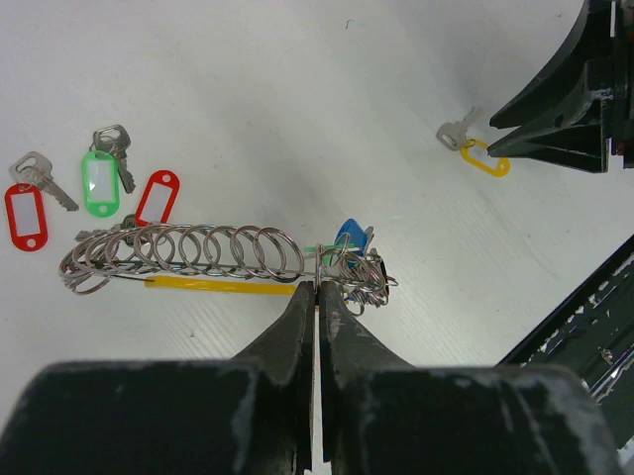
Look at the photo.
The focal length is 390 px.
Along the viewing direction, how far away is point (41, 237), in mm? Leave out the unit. 269
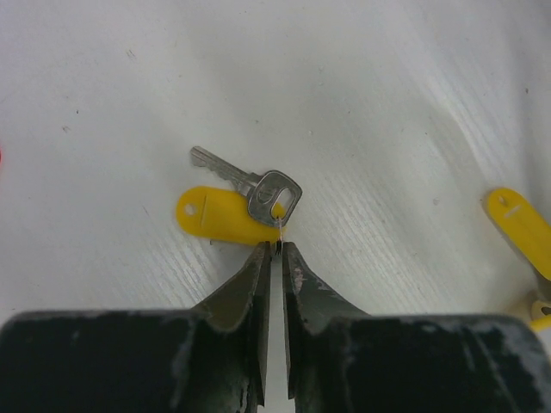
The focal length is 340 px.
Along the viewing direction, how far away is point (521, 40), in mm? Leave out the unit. 158
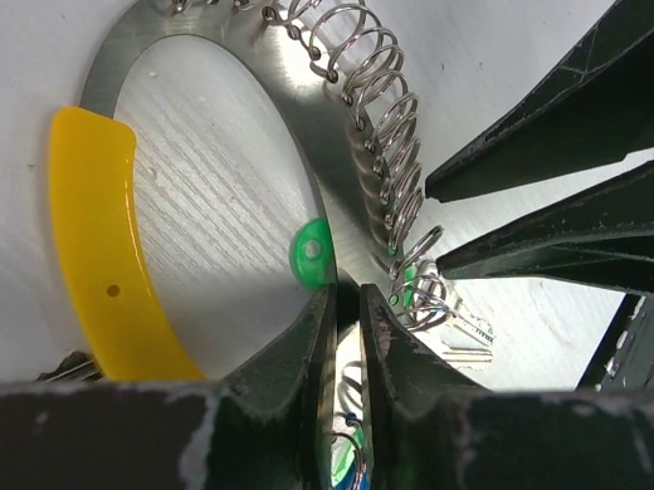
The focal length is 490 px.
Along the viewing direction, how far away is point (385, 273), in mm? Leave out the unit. 162
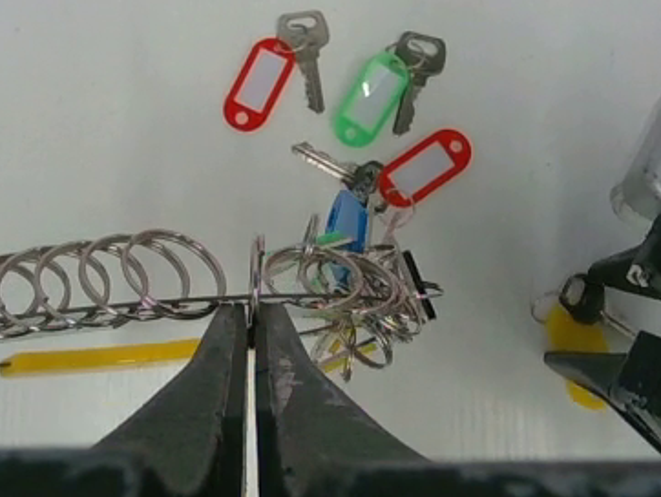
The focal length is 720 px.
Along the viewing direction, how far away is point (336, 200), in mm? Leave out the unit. 333
